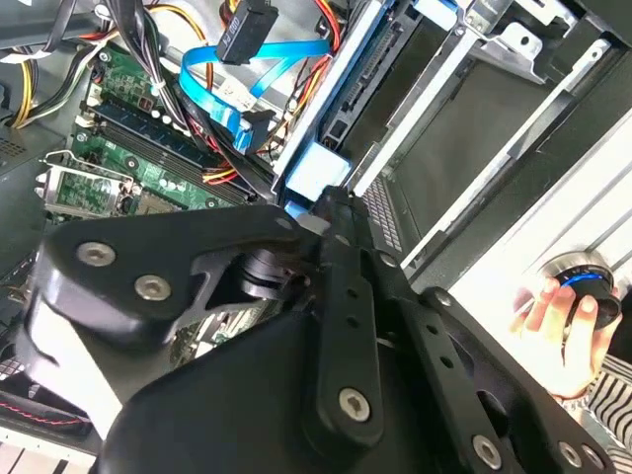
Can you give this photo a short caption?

Black gripper over an open computer case

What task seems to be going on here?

It looks like someone is working inside an open desktop computer with a gripper.

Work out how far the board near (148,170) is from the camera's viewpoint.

34 centimeters

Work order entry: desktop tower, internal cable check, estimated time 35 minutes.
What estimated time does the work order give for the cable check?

The work order gives an estimated time of 35 minutes.

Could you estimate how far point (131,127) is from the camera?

29 centimeters

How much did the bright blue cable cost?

The photo can't tell me what the cable cost.

